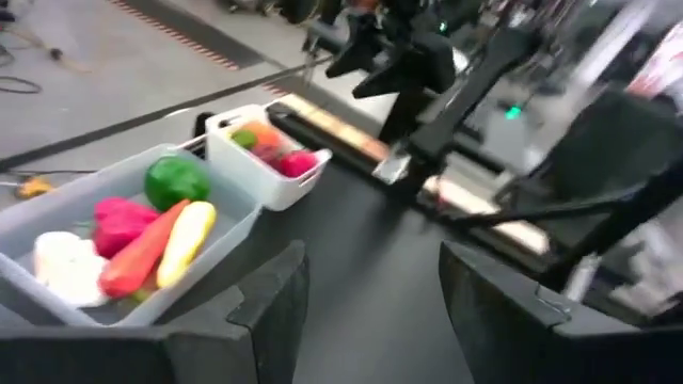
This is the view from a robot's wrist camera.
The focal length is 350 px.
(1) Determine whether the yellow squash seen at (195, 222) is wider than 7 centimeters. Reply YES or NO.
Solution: NO
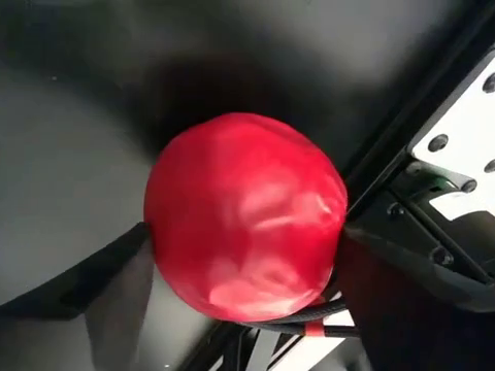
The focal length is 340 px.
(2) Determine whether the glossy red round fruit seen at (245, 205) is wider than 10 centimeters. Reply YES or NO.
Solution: NO
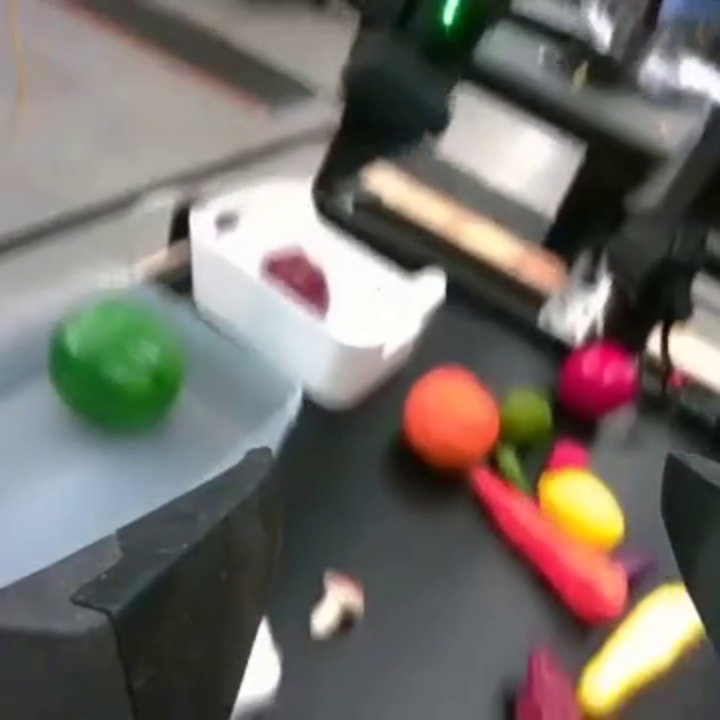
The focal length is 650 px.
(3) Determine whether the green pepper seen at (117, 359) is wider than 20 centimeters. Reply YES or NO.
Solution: NO
